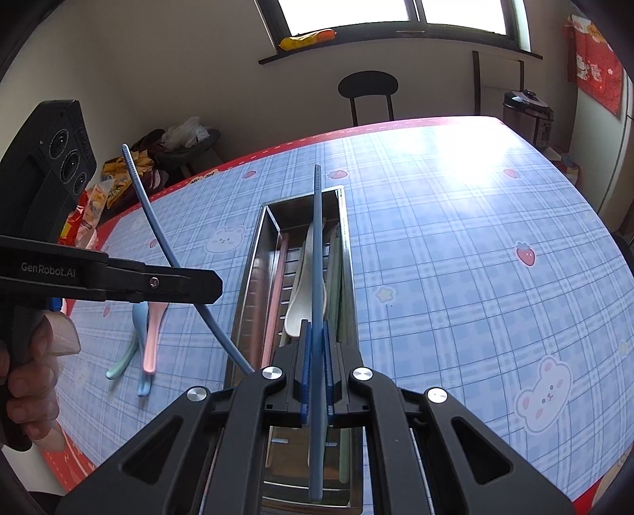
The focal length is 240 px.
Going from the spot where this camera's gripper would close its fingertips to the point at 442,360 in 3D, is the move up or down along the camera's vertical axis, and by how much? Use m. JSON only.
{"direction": "down", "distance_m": 0.037}

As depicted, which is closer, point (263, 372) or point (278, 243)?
point (263, 372)

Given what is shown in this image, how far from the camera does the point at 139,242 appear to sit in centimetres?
41.1

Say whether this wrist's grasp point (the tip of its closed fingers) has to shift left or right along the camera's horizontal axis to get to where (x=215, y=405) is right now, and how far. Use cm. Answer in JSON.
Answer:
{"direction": "left", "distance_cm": 3.5}

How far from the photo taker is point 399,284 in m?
0.209

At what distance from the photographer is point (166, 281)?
0.329 ft

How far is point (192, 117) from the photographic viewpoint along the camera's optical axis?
857 mm

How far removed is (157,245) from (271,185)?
236mm

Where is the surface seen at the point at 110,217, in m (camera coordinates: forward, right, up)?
(0.660, -0.771, 0.173)

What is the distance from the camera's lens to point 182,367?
0.212 m

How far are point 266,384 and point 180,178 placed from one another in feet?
3.821

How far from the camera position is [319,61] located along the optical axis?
2.664 feet

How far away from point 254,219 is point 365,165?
18.1cm

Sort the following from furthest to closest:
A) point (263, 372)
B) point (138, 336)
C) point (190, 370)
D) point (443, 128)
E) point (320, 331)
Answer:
point (443, 128), point (138, 336), point (190, 370), point (320, 331), point (263, 372)

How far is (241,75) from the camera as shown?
84.8 cm

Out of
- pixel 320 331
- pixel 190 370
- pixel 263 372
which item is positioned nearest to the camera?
pixel 263 372

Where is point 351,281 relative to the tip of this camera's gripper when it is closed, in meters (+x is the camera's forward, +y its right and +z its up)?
(0.048, 0.025, 0.023)

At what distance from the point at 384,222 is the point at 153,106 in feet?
4.563

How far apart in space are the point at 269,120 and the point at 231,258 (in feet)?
3.363

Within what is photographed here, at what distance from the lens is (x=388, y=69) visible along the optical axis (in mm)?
823

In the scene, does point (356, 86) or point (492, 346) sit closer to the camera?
point (492, 346)

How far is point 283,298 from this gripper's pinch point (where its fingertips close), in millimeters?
108

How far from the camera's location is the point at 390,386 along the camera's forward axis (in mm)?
72

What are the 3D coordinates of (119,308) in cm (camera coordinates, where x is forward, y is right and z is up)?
(30.4, -32.7, -7.5)

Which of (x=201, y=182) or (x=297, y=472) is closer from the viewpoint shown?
(x=297, y=472)

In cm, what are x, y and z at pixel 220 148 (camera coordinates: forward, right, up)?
(112.7, -51.1, 61.2)

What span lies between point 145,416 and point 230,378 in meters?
0.158
